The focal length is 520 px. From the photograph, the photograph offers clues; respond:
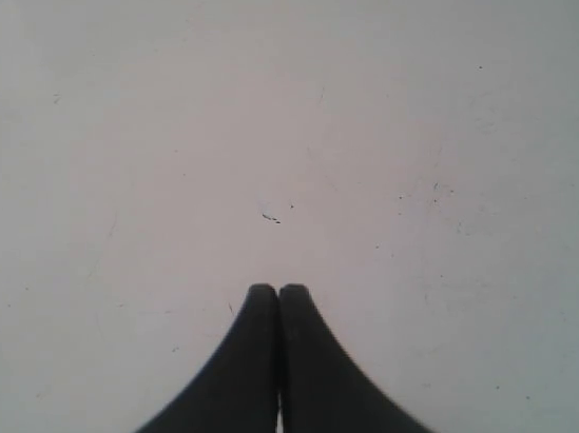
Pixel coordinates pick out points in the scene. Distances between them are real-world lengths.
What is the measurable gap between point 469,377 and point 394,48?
312 mm

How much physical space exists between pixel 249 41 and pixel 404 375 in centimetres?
35.7

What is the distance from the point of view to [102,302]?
28.8 centimetres

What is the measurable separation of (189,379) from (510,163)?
241 mm

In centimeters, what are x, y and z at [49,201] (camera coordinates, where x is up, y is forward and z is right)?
(1.0, 34.9, -16.3)

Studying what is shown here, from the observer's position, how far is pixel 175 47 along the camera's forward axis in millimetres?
496

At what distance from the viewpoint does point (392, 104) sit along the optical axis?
0.403 metres

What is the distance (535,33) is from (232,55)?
27.2 cm

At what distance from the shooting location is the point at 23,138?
15.87 inches

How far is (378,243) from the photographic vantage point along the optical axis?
0.305m

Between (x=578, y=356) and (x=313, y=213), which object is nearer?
(x=578, y=356)

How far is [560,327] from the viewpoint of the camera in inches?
10.31

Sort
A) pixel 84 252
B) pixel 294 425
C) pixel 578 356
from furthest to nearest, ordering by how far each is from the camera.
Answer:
pixel 84 252 > pixel 578 356 > pixel 294 425

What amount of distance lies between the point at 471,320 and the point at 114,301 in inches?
7.40

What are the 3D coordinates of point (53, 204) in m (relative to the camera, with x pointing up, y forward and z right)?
(0.008, 0.346, -0.159)

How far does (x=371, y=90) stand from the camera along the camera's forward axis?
41.9cm

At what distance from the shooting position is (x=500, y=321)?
0.871ft

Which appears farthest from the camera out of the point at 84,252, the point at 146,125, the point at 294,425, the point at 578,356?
the point at 146,125

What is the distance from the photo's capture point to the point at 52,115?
42.5cm

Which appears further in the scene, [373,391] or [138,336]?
[138,336]

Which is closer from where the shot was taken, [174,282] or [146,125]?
[174,282]

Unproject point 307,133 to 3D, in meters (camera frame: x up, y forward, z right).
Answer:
(0.062, 0.384, 0.013)

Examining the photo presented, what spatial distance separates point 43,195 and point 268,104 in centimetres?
18.1
